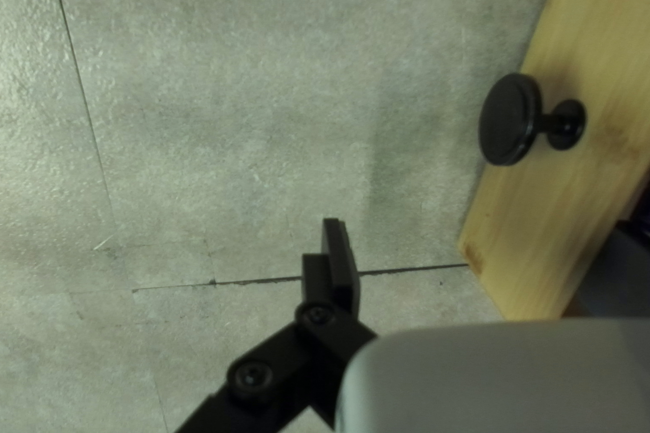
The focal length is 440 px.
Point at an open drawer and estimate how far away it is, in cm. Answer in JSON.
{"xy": [581, 189], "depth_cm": 14.3}
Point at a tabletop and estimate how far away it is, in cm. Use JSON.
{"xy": [178, 165], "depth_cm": 18.6}
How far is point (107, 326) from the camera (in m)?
0.23
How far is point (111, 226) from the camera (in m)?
0.20
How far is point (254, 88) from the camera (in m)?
0.17
